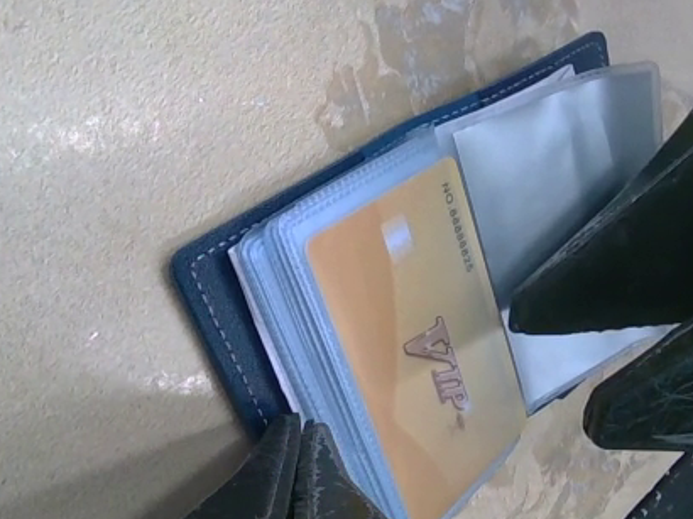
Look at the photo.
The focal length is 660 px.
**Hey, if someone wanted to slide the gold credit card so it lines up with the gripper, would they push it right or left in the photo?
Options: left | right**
left

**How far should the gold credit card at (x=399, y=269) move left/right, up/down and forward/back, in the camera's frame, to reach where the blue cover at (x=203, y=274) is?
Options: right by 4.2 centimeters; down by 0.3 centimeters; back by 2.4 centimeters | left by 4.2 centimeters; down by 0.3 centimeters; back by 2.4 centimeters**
left by 4.2 centimeters; down by 0.3 centimeters; back by 2.4 centimeters

